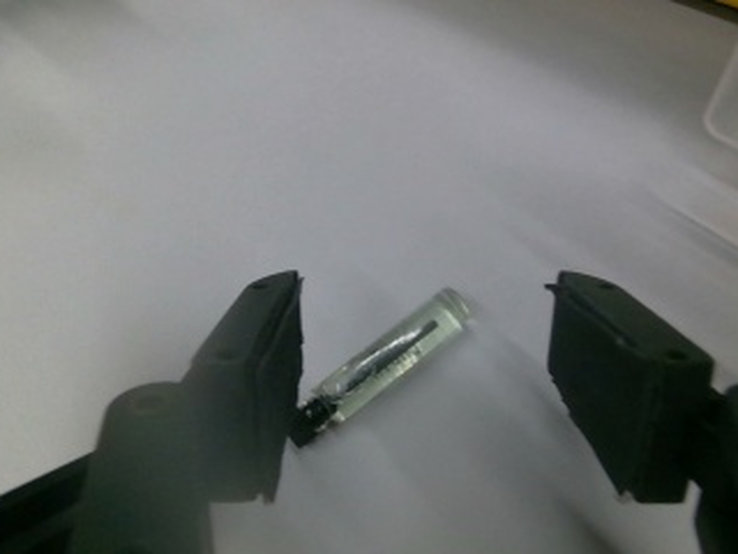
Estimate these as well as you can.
Depth reading at point (485, 488)? No need to be exact. Reply in plain English.

That's 11 centimetres.

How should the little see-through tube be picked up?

Grip it gently around the middle so that it doesn't crack or slip.

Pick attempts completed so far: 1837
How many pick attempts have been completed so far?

So far, 1837 pick attempts have been completed.

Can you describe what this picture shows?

A small clear vial with a black cap lies on a plain pale surface between the open dark jaws of a gripper.

Depth estimate for the blurred vial @ (390, 361), please. No need to be exact. Reply in plain English.

I'd say 12 centimetres.

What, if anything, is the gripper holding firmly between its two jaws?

Nothing yet

